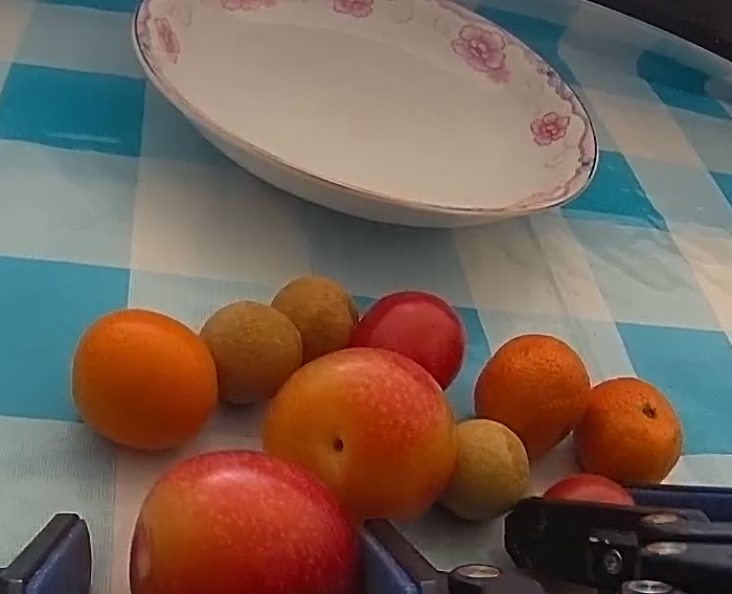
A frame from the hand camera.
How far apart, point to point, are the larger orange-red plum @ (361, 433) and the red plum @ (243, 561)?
1.6 inches.

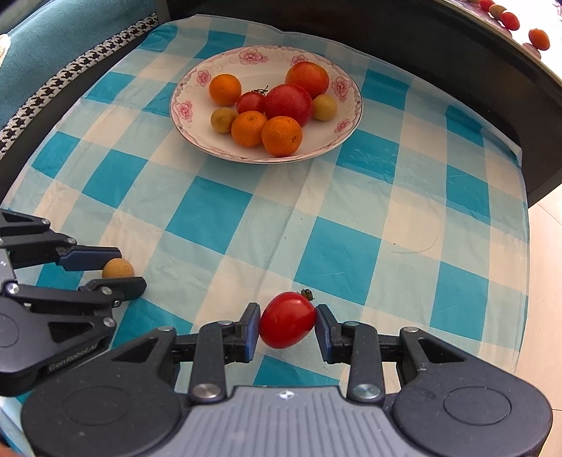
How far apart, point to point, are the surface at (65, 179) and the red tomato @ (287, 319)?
10.9 inches.

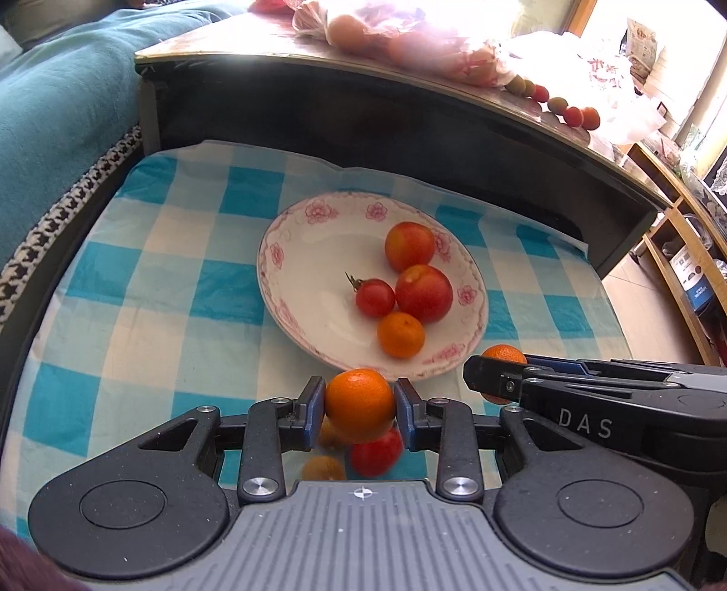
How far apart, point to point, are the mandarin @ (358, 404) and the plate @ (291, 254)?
6.6 inches.

